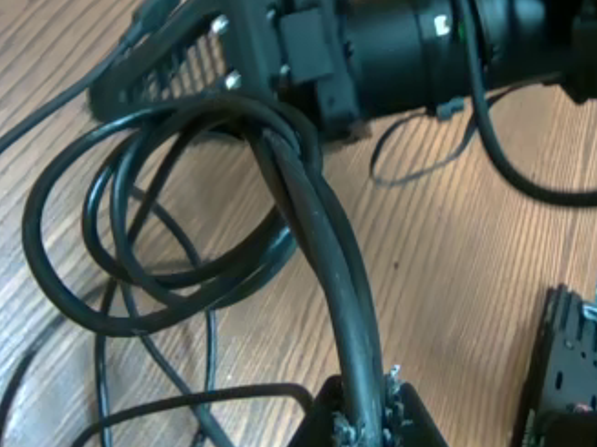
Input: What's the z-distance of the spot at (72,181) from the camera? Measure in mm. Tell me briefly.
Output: Measured from the camera, the spot at (72,181) is 402 millimeters away.
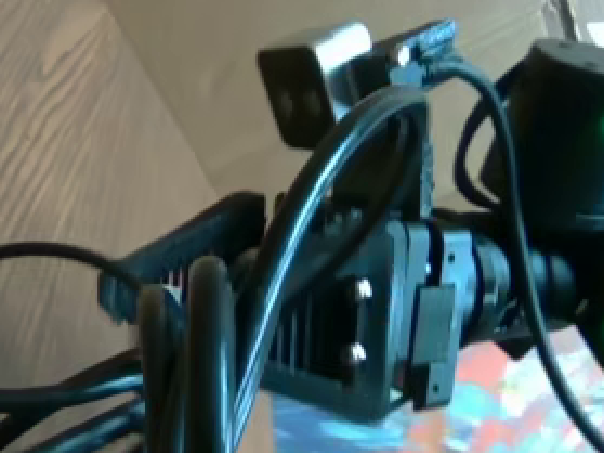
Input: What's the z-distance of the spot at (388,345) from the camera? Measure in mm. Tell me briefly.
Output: Measured from the camera, the spot at (388,345) is 227 millimeters away.
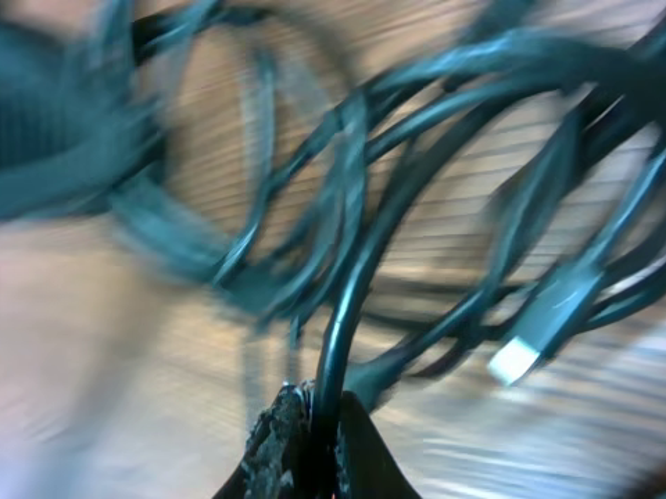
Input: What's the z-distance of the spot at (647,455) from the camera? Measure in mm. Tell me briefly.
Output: Measured from the camera, the spot at (647,455) is 151 millimeters away.
